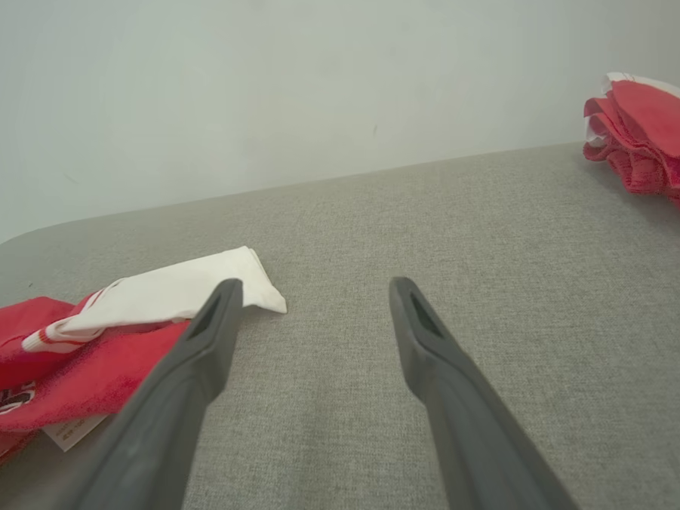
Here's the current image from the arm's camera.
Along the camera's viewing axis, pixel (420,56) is 47 centimeters out.
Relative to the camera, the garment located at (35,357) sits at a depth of 16 centimeters.
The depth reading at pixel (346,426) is 15 centimeters.
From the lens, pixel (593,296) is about 18 centimeters away.
